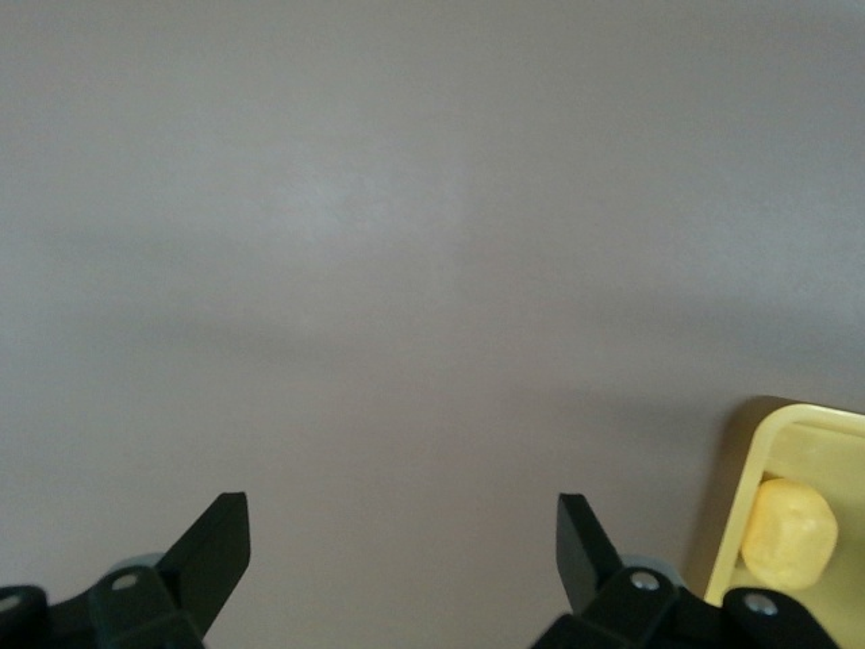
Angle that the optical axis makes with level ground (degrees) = 77
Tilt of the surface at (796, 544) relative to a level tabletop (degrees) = 6
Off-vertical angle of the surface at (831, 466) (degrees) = 89
